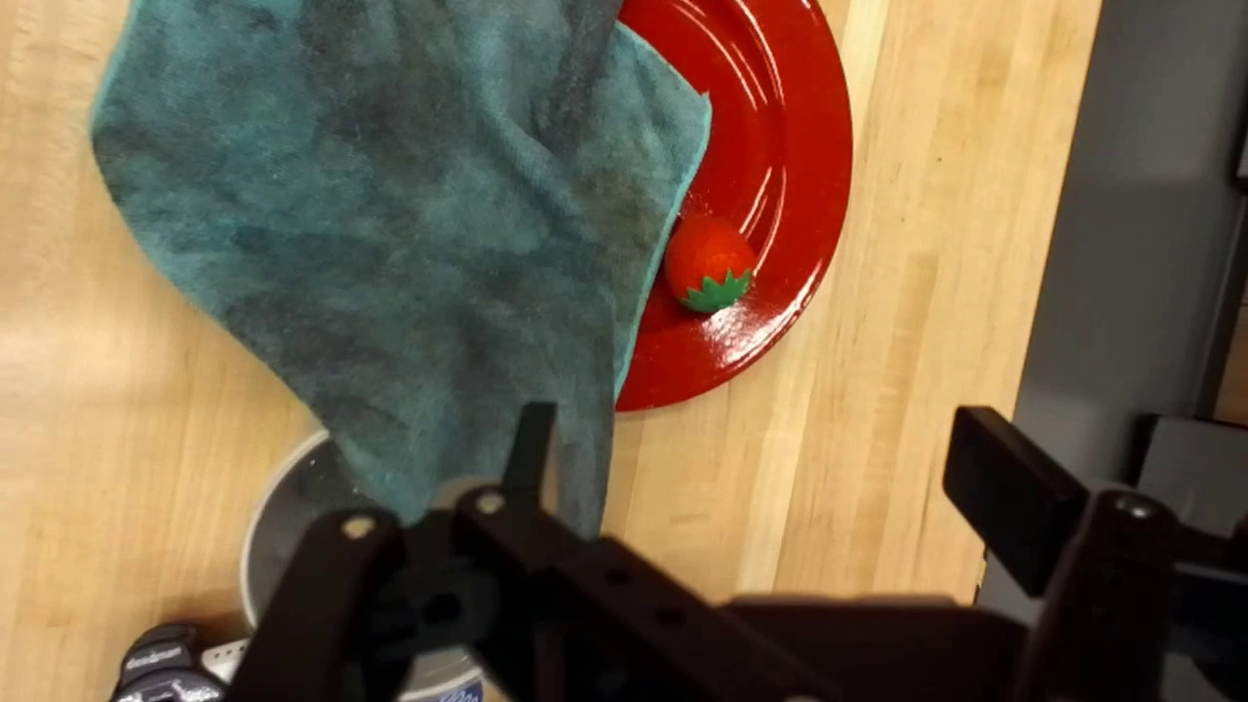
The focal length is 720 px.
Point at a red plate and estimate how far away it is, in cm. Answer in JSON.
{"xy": [815, 126], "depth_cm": 37.7}
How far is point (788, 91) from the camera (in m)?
0.373
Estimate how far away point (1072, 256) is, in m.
1.857
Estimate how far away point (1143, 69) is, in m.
1.880
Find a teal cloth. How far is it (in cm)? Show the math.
Location: (420, 215)
Edge pixels: (130, 227), (654, 272)
Apparent span = sqrt((654 - 130)^2 + (272 - 227)^2) = 526 px
True span ≈ 21.8 cm
Distance = focal length * true span / apparent span = 720 * 21.8 / 526 = 29.8 cm
